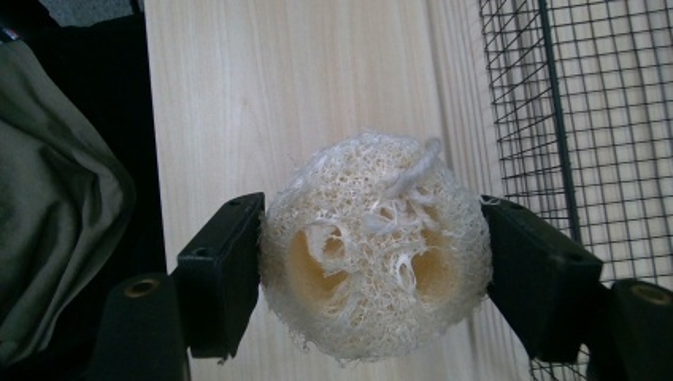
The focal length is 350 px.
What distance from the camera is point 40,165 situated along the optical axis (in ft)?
1.05

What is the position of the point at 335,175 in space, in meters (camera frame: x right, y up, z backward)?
(0.000, 0.003, -0.072)

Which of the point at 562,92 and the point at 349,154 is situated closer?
the point at 349,154

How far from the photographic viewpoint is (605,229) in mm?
238

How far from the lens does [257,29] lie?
0.848 feet

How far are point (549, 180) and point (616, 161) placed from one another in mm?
48

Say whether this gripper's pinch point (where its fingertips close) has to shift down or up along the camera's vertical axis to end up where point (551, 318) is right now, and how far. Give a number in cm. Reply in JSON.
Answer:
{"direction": "down", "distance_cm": 1.8}

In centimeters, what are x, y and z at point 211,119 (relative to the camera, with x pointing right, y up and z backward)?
(-9.2, 5.2, -25.5)

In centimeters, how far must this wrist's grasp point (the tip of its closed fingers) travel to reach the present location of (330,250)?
3.7

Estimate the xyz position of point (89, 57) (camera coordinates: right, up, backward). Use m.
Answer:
(-0.257, 0.138, -0.357)

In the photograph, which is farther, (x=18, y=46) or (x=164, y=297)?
(x=18, y=46)

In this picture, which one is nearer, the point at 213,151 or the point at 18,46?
the point at 213,151

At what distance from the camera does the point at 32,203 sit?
12.33 inches

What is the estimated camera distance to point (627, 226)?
0.778ft

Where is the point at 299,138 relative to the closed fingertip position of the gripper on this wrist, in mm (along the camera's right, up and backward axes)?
(-36, 44, -139)

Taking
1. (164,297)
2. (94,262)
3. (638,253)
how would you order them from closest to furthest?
(164,297), (638,253), (94,262)

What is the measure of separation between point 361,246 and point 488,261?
0.105ft

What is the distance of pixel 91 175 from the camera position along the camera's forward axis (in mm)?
345

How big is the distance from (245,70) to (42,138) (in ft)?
0.77

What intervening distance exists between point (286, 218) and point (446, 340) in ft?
0.69

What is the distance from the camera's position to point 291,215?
75 millimetres

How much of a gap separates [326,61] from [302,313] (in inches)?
8.47

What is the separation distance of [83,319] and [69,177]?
140 millimetres

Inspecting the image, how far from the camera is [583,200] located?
23.9cm

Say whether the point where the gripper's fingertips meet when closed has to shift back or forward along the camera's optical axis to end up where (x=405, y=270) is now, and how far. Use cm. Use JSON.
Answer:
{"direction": "back", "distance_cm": 3.7}

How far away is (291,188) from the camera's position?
2.99 inches

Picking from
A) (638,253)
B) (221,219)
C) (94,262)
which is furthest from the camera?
(94,262)
